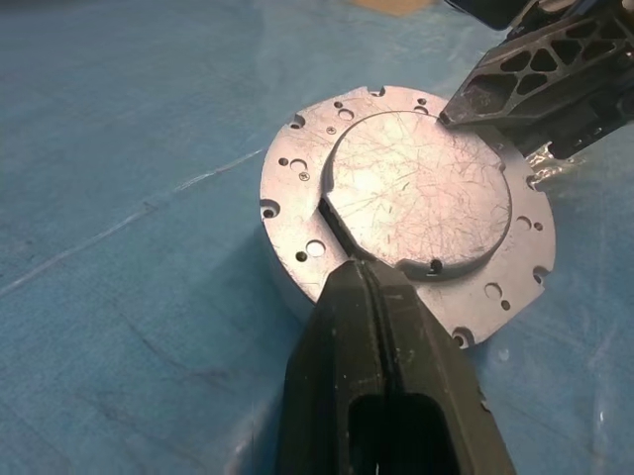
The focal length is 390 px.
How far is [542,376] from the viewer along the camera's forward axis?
132 millimetres

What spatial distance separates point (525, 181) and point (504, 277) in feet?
0.131

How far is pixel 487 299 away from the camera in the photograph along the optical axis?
0.110 meters

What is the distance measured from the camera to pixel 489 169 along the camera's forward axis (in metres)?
0.129

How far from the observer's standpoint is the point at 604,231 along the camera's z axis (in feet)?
0.635

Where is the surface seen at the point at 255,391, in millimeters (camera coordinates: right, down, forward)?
(-19, 46, 117)

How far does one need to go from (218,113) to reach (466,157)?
6.38 inches

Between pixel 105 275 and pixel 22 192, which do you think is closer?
pixel 105 275

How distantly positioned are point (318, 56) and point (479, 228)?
0.879 ft

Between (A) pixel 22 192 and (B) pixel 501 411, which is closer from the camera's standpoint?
(B) pixel 501 411

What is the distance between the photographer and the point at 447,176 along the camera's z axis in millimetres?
125

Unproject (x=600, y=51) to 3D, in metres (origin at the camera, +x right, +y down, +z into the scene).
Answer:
(0.101, -0.068, 0.137)

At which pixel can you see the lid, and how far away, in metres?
[416,189], 0.120 metres

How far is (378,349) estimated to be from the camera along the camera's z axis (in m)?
0.066

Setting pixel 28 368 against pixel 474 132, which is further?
pixel 474 132

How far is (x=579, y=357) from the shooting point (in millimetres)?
139

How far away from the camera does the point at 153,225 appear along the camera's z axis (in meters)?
0.163

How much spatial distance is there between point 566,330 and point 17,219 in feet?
0.729
